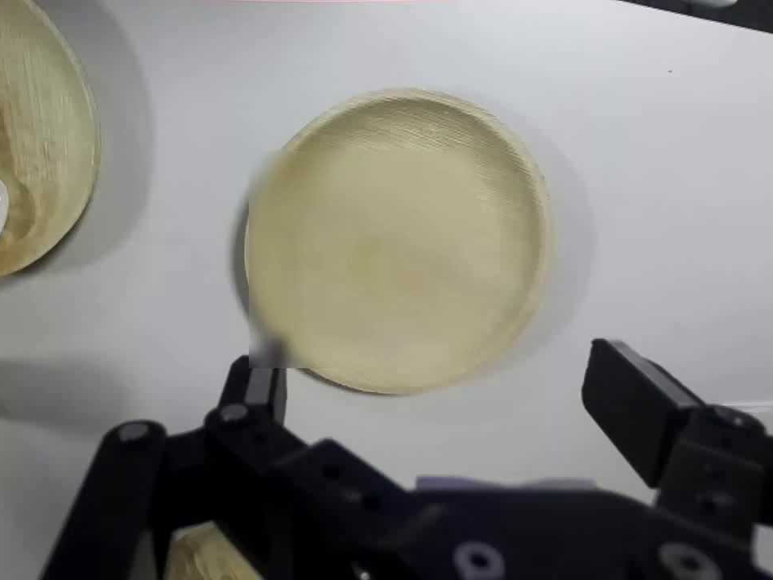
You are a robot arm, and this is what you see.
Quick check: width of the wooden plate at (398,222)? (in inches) 9 inches wide.
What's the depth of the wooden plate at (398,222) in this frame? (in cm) The camera is 46 centimetres from the wooden plate at (398,222).
